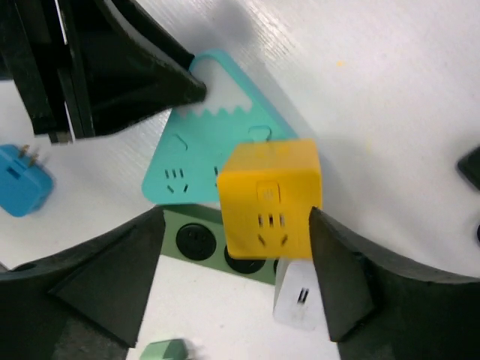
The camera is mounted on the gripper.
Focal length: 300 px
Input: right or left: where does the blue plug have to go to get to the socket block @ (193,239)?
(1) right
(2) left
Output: (1) right
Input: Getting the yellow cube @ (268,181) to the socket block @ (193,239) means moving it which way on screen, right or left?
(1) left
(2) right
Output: (1) left
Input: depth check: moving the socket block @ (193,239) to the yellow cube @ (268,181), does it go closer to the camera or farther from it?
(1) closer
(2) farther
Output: (1) closer
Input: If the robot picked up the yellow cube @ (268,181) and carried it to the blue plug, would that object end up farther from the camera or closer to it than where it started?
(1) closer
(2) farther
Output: (2) farther
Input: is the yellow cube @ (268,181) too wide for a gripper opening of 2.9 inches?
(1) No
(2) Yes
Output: (1) No
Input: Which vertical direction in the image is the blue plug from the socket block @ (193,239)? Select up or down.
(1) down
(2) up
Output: (2) up
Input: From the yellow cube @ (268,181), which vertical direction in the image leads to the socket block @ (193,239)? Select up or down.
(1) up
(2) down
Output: (2) down
